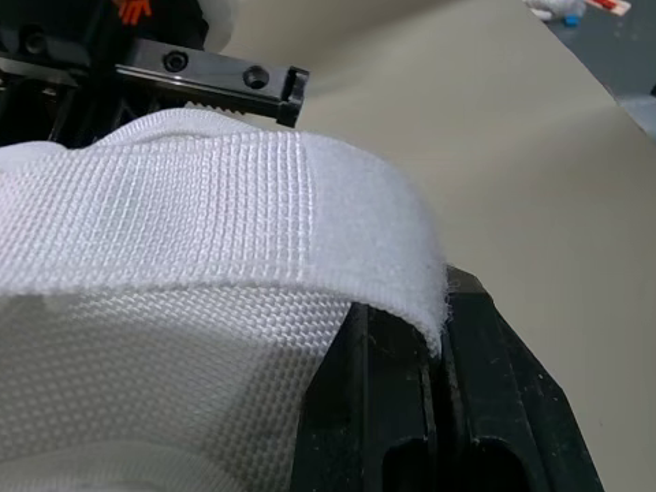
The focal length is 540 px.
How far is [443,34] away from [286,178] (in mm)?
175

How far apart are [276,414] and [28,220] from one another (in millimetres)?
49

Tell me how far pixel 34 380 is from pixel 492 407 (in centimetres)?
6.7

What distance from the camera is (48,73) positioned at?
123mm

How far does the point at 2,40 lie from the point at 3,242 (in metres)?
0.08

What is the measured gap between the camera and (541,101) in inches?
7.38

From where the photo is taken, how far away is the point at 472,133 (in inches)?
7.15

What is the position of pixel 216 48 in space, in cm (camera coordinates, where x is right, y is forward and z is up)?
(-3.2, 15.7, 5.7)

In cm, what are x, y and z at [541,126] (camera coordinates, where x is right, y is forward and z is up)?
(7.4, 18.1, 4.2)

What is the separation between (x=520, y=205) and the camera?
163 mm

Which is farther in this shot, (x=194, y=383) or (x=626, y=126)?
(x=626, y=126)

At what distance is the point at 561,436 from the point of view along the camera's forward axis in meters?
0.06

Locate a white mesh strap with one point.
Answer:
(183, 202)

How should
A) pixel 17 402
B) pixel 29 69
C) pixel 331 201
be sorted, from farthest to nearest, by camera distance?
1. pixel 29 69
2. pixel 17 402
3. pixel 331 201

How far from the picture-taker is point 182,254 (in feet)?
0.19

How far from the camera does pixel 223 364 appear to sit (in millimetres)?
88

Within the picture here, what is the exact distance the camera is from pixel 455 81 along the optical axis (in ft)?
0.65

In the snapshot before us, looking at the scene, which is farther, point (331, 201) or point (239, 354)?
point (239, 354)
